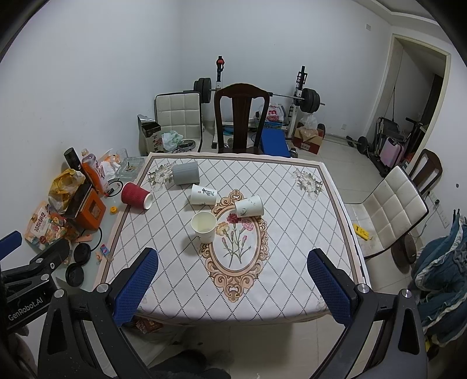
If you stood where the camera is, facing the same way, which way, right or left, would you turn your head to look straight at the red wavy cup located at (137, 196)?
left
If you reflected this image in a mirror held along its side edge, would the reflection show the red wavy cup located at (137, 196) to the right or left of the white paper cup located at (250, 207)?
right
